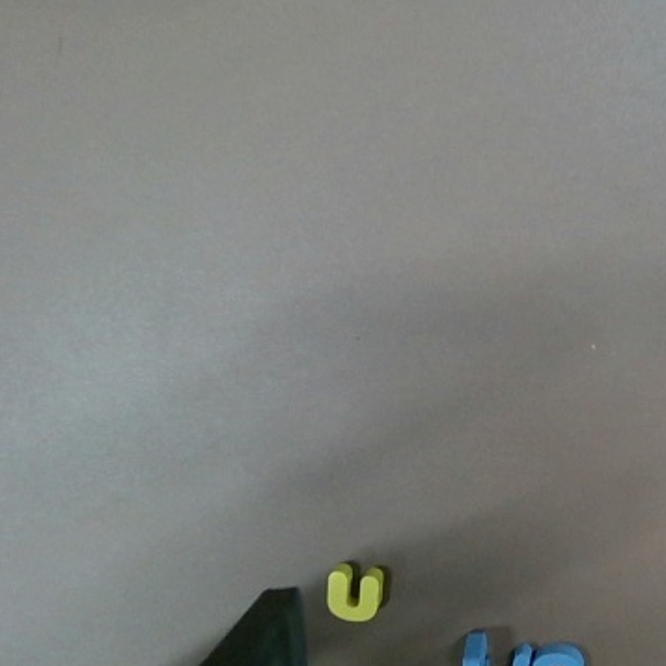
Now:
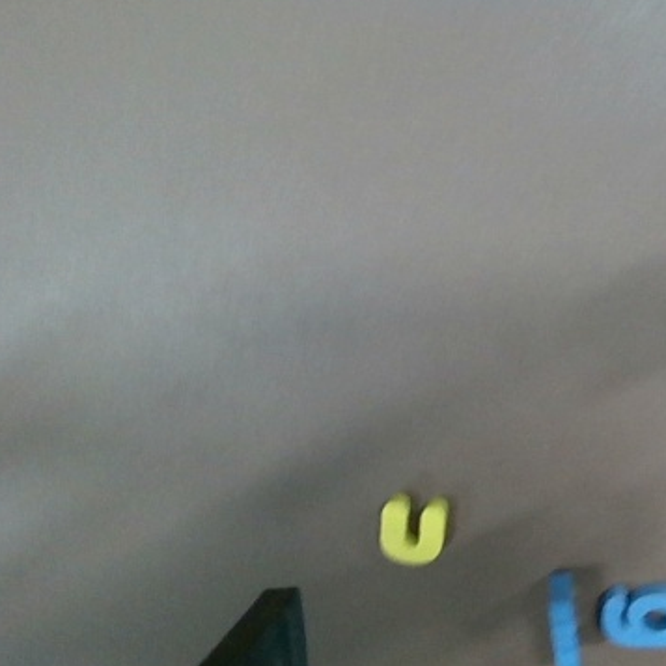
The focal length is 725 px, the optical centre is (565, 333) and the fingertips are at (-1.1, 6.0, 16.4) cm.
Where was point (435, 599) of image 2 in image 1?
[371, 652]
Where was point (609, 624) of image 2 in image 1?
out of view
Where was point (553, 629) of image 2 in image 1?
out of view
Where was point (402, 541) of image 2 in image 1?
[344, 602]
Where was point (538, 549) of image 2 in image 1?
[458, 612]
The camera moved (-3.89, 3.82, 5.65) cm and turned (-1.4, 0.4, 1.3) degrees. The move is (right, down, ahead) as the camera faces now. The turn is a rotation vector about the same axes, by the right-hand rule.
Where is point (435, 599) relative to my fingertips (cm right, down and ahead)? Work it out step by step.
Match in image 1: (371, 652)
Lens distortion: small
With the camera's turn undone = (371, 652) rotated by (1.4, -0.4, -1.3) degrees = (375, 636)
Shift in x = 375 - 435 = -60 px
Pixels from centre = 375 - 565 = -190 px
Depth = (focal length · move right - pixels from centre · move ahead) / shift = (725 · (-3.89) - (-190) · 5.65) / (-60) = (-2820.25 - (-1073.5)) / (-60) = -1746.75 / (-60) = 29.1 cm
Right of the camera = (x - centre x) · depth / focal length = (435 - 565) · 29.1 / 725 = -5.2 cm
Down from the camera = (y - centre y) · depth / focal length = (599 - 333) · 29.1 / 725 = 10.7 cm
Offset = (right, down, depth) - fingertips = (-5.2, 10.7, 29.1) - (-1.1, 6.0, 16.4) = (-4.1, 4.7, 12.7) cm
Is that point where the fingertips would close? no
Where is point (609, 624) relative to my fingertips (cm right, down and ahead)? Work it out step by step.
Match in image 1: out of view, so can't triangulate
Depth by eye ≈ 28.0 cm
Right of the camera = (x - centre x) · depth / focal length = (609 - 565) · 28.0 / 725 = 1.7 cm
Down from the camera = (y - centre y) · depth / focal length = (624 - 333) · 28.0 / 725 = 11.2 cm
Offset = (right, down, depth) - fingertips = (1.7, 11.2, 28.0) - (-1.1, 6.0, 16.4) = (2.8, 5.2, 11.6) cm
Is that point where the fingertips would close? no
